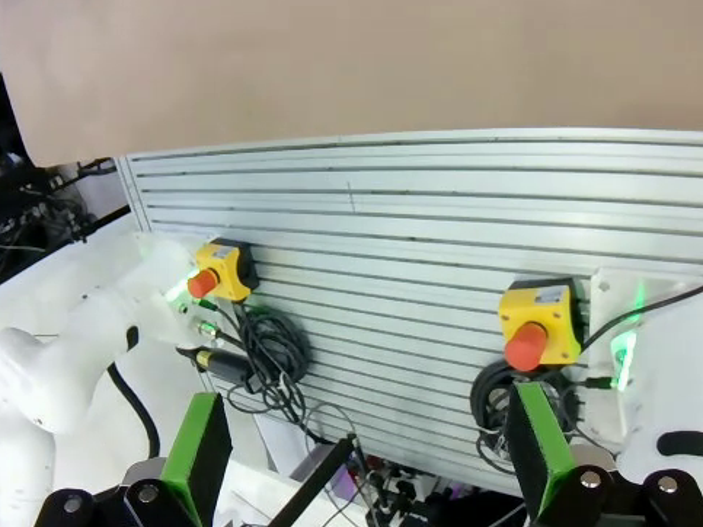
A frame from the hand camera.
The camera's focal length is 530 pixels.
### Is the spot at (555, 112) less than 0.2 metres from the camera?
no

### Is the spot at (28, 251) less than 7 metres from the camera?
yes

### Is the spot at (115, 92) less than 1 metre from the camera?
yes

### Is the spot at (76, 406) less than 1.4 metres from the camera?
yes

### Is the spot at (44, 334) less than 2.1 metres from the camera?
yes

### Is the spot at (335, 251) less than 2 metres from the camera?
yes

